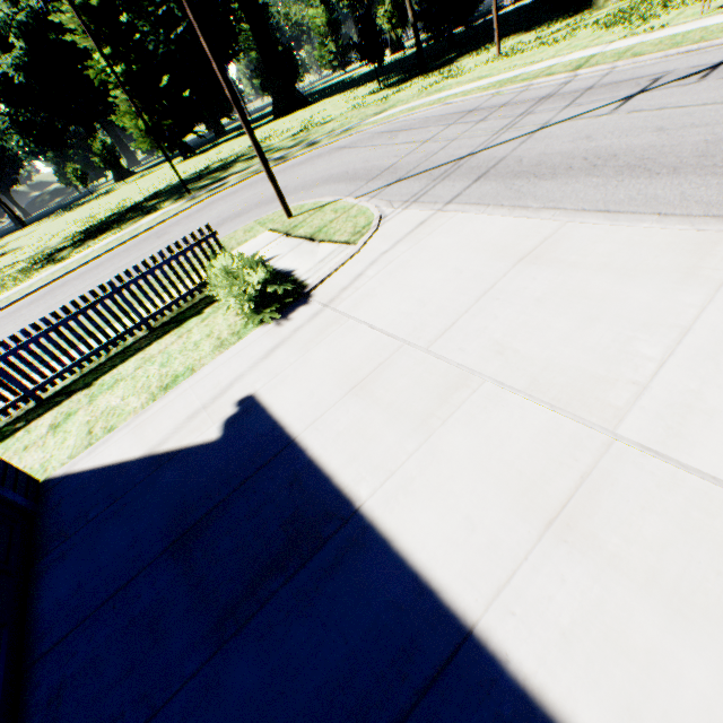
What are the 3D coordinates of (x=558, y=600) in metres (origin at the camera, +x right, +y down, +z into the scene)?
(1.28, 1.55, 2.35)

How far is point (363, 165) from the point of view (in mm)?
12594

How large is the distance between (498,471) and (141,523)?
12.6ft

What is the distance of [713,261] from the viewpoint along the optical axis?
3.92 meters

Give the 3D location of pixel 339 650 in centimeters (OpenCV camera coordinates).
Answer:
(-16, 204, 255)

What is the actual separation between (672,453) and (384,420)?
2425mm

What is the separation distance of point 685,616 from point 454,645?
53.2 inches

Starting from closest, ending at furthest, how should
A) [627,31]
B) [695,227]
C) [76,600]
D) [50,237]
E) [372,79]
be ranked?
1. [76,600]
2. [695,227]
3. [627,31]
4. [50,237]
5. [372,79]

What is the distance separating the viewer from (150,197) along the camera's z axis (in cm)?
2842

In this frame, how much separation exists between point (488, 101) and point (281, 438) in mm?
15076

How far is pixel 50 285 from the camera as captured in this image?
639 inches

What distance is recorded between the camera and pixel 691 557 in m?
2.28

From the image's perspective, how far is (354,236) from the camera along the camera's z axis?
785 centimetres

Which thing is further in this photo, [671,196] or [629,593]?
[671,196]

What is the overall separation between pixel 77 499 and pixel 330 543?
3788 millimetres

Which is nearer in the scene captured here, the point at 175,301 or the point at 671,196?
the point at 671,196

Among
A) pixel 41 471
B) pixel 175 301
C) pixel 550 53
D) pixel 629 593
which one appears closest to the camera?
pixel 629 593

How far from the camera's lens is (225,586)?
10.4ft

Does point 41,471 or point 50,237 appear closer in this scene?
point 41,471

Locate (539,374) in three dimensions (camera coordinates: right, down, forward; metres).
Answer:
(1.81, 0.13, 3.68)

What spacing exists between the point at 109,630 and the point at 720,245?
736 centimetres

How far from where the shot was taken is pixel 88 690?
2.93 metres

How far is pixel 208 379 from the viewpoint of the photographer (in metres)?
5.80
